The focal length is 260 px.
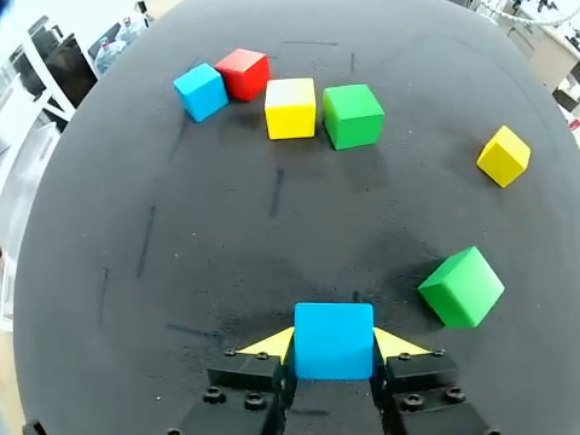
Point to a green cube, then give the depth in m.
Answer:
(462, 285), 0.095 m

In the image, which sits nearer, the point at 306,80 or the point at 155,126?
the point at 306,80

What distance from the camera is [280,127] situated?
0.157 metres

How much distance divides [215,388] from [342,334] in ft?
0.169

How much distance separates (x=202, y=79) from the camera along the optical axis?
0.160 meters

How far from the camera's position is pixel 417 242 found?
5.30 inches

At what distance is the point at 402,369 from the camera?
0.206ft

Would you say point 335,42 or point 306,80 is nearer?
point 306,80

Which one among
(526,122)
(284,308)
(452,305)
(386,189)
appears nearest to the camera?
(452,305)

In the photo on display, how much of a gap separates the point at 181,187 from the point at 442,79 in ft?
0.832

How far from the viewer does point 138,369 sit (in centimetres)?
11.6

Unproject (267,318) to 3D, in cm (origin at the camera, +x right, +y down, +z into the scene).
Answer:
(-1.3, 5.2, 12.5)

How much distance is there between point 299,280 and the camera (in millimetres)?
132

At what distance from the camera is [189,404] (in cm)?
10.8

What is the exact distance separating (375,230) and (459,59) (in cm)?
26.3

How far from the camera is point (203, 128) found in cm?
17.9

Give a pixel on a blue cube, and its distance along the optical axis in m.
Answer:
(332, 340), 0.088 m

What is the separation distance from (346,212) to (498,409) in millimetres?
169

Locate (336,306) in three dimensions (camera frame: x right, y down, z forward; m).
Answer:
(0.018, 0.035, 0.094)
